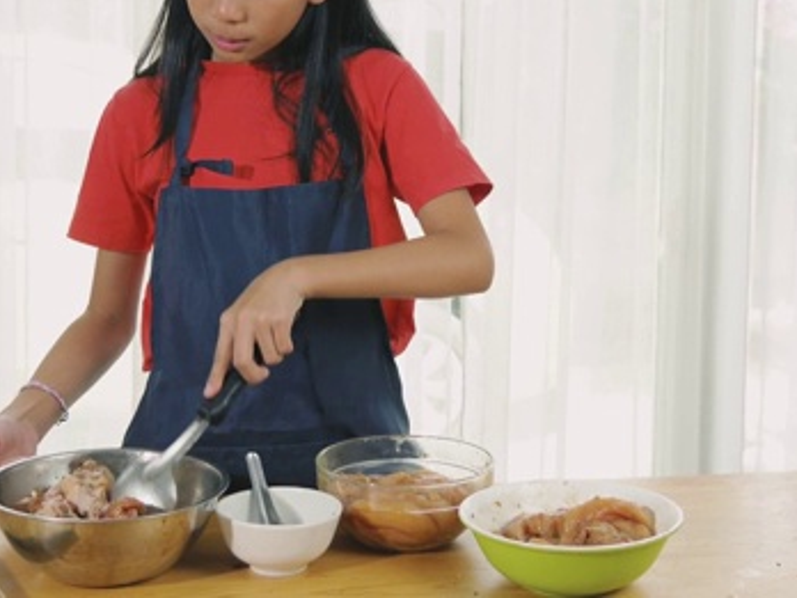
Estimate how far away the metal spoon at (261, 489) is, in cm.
154.5
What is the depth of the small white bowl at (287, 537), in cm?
150.7
